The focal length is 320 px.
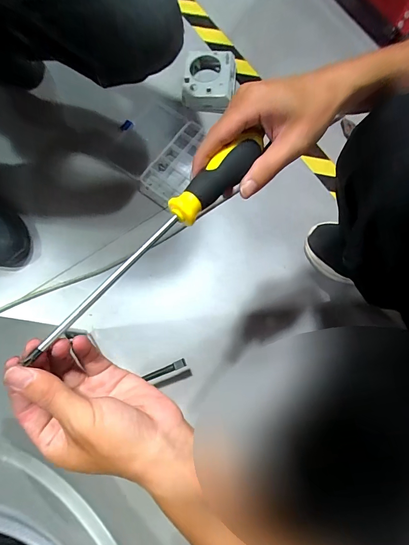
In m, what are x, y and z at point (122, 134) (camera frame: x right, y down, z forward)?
(-0.174, -0.291, 0.680)

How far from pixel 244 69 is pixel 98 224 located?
477mm

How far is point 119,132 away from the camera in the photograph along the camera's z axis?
67.7cm

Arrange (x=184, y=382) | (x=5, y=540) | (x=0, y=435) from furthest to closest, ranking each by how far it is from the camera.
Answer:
1. (x=184, y=382)
2. (x=0, y=435)
3. (x=5, y=540)

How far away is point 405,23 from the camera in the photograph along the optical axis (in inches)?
24.91

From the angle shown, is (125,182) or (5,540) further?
(125,182)

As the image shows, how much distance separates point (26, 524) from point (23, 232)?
0.52m

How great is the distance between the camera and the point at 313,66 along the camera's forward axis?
1080 millimetres

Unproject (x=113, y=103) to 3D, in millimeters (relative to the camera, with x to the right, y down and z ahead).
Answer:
(-194, -359, 684)

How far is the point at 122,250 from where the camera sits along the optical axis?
62.6 cm

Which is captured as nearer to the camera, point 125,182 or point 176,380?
point 176,380

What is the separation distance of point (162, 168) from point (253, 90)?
1.450 ft

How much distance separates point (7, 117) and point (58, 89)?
4.82 inches

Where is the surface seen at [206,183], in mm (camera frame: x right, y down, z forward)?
(1, -70, 253)

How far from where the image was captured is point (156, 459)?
0.691 ft

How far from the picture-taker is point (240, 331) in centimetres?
59.9

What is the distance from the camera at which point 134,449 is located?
20.8 cm

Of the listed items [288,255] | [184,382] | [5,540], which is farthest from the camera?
[288,255]

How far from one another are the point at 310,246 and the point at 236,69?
41.9 cm

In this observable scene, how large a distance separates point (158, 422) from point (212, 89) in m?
0.65

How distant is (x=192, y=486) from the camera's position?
0.22 meters

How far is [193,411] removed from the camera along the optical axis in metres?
0.55

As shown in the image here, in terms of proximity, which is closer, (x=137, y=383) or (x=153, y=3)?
(x=137, y=383)
